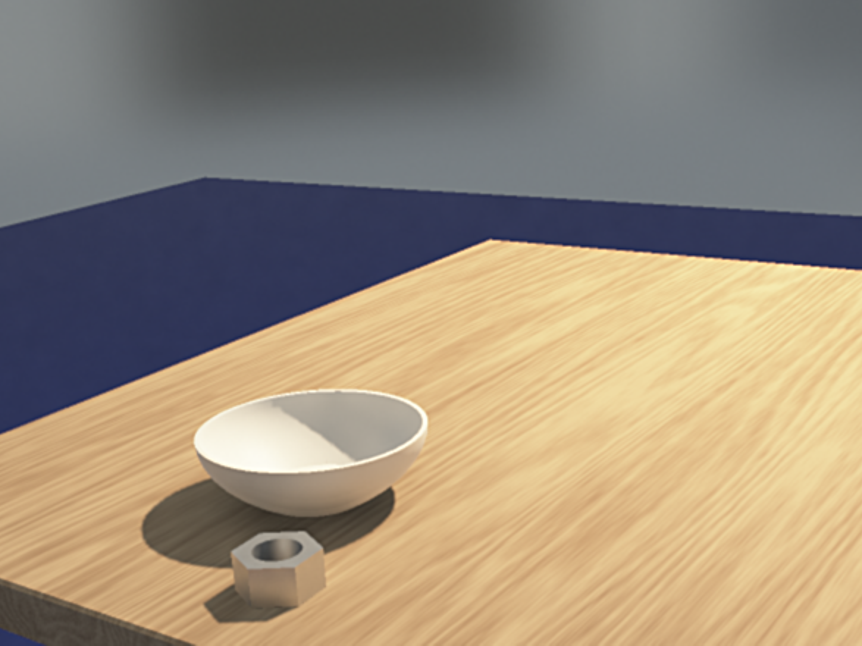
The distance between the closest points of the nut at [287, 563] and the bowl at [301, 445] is 1.2 in.
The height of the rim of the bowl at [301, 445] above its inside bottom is 1.4 in.
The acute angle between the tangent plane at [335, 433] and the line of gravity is 45°.
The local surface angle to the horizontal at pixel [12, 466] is 0°.
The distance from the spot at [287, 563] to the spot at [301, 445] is 6.7 in.
